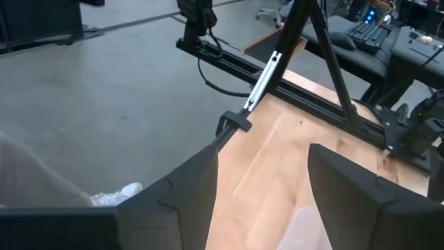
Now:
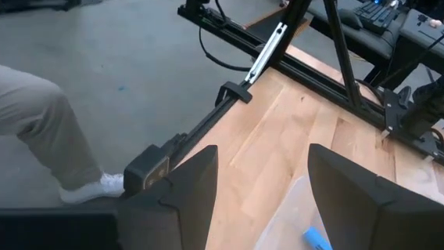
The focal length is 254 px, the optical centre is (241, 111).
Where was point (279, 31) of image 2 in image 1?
[274, 59]
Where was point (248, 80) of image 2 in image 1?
[247, 108]
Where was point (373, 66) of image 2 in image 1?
[369, 84]
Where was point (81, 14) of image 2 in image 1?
[84, 47]
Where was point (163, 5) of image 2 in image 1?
[162, 34]
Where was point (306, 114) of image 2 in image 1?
[305, 138]
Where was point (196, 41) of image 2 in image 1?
[195, 70]
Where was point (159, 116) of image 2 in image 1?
[162, 143]
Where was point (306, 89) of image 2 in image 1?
[305, 113]
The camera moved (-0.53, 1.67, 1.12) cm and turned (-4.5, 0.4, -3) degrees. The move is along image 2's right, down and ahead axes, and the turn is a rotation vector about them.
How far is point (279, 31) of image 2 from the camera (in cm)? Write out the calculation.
Same point in image 1: (274, 59)
Lens distortion: small
Corrected for the turn = (274, 59) rotated by (4.5, -0.4, 3) degrees = (276, 40)
Disparity in y = 40 - 31 = 9 px, too small to triangulate
Estimated depth ≈ 56.0 cm
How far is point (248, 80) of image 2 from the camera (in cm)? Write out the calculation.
Same point in image 1: (247, 108)
Lens distortion: small
Corrected for the turn = (247, 108) rotated by (4.5, -0.4, 3) degrees = (246, 88)
Disparity in y = 88 - 80 = 8 px, too small to triangulate
Estimated depth ≈ 54.7 cm
